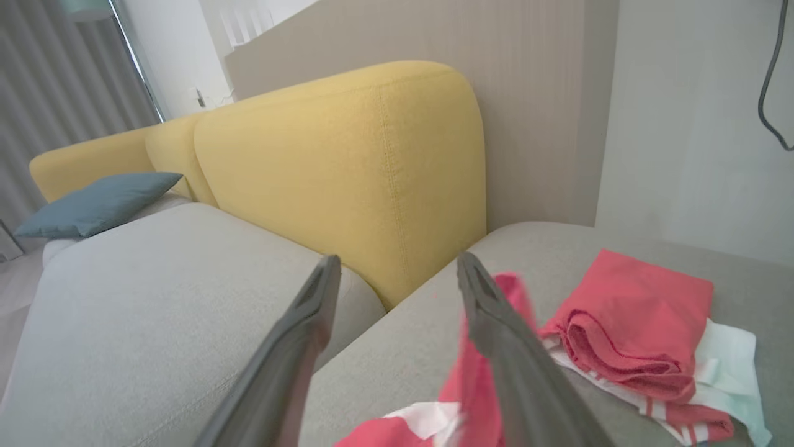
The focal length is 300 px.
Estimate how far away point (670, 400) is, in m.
0.209
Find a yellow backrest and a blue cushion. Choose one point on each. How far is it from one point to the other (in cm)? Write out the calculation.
Yellow backrest: at (347, 167), depth ≈ 52.6 cm
Blue cushion: at (98, 201), depth ≈ 113.1 cm
Gap across the image ≈ 107.3 cm
Depth gap = 113.1 - 52.6 = 60.5 cm
Distance = √(gap across the image² + depth gap²) = √(107.3² + 60.5²) = 123.2 cm
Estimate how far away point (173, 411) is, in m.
0.367
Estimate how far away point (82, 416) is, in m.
0.352
